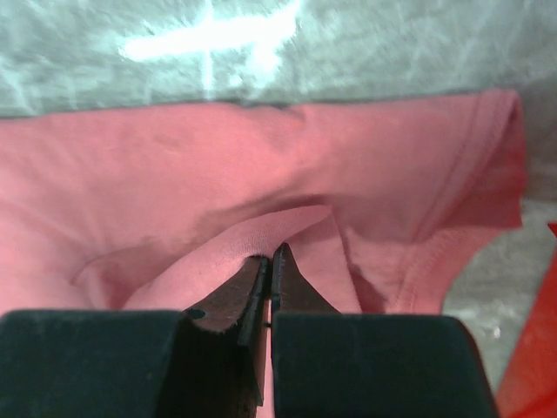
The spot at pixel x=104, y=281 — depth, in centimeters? 23.4 cm.
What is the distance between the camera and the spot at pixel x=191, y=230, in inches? 7.6 in.
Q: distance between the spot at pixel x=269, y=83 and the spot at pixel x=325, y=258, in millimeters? 85 mm or so.
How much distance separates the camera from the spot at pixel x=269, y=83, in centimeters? It's roughly 15.2 cm from the lens.
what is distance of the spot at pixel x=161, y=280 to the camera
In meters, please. Roughly 0.203 m.
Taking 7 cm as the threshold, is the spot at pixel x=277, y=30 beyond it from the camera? Yes.
